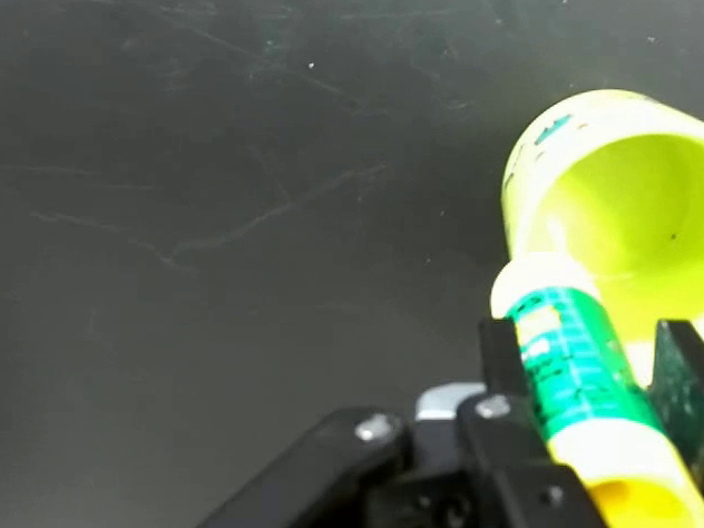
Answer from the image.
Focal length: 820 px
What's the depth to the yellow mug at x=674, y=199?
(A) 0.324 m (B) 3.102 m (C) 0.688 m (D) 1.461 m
(A) 0.324 m
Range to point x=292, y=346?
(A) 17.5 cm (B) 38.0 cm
(B) 38.0 cm
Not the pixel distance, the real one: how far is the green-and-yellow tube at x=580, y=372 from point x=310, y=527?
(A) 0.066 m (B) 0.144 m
(A) 0.066 m
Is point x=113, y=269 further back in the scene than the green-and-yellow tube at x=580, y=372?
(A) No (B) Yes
(B) Yes
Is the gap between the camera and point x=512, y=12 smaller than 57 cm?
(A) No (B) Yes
(B) Yes
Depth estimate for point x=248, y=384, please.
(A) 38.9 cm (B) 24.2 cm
(A) 38.9 cm
